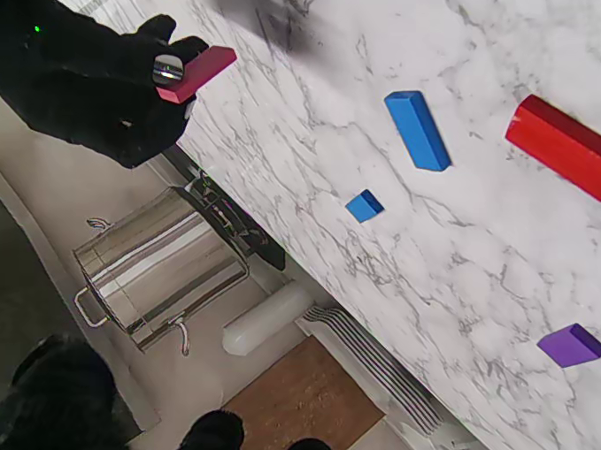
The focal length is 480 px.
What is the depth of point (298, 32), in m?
0.28
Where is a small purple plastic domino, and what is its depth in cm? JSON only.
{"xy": [571, 347], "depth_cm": 26.0}
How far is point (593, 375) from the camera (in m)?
0.28
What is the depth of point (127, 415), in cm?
74.6
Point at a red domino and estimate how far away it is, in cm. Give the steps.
Position in the image: (547, 134)
Endpoints: (558, 172), (586, 127)
Apparent size = √((586 - 558)² + (172 - 127)²) = 53 px
Actual size ≈ 1.8 cm
Distance = focal length × actual size / apparent size = 480 × 1.8 / 53 = 16.3 cm
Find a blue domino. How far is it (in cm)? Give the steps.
Position in the image: (405, 103)
Endpoints: (400, 91), (438, 171)
Apparent size = √((438 - 400)² + (171 - 91)²) = 89 px
Actual size ≈ 4.5 cm
Distance = focal length × actual size / apparent size = 480 × 4.5 / 89 = 24.3 cm
